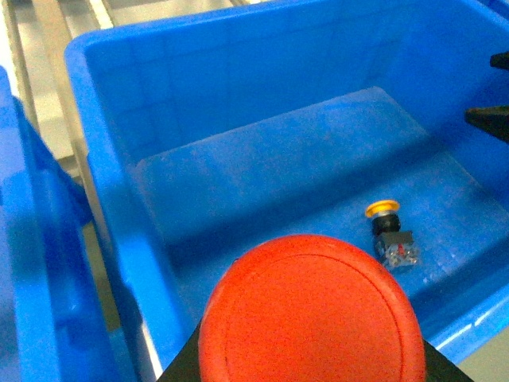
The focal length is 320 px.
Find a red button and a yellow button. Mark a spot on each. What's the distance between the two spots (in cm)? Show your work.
Red button: pixel (309, 322), depth ≈ 6.3 cm
Yellow button: pixel (389, 231), depth ≈ 35.5 cm
Gap in the image plane ≈ 13.3 cm
Depth gap = 35.5 - 6.3 = 29.2 cm
Distance = √(gap in the image plane² + depth gap²) = √(13.3² + 29.2²) = 32.1 cm
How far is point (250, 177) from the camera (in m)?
0.400
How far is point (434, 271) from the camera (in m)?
0.360
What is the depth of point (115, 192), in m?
0.187
